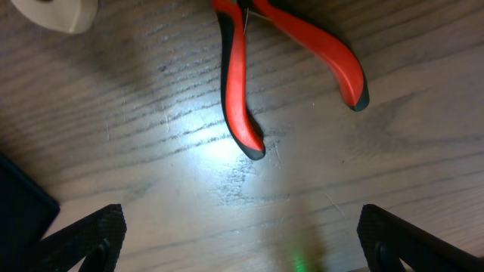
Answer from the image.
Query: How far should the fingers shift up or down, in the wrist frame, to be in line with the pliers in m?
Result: Up: 0.067 metres.
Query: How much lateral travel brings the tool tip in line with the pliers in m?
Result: Right: 0.030 metres.
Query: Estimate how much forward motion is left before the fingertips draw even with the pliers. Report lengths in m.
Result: ~0.041 metres.
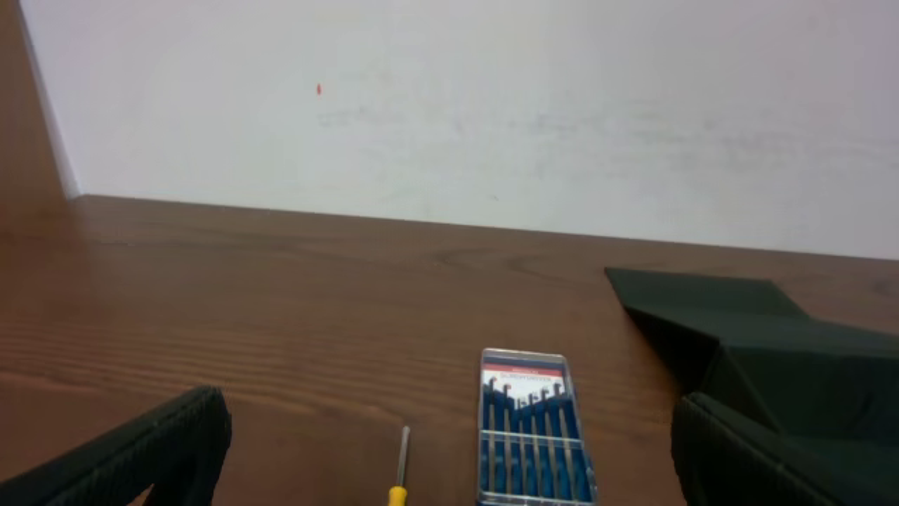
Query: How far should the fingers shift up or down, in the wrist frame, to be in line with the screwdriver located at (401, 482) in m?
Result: Down: 0.177 metres.
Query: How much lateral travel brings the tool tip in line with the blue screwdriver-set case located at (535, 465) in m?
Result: Right: 0.052 metres.
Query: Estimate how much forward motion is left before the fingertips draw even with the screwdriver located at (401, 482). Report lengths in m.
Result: ~0.118 metres.
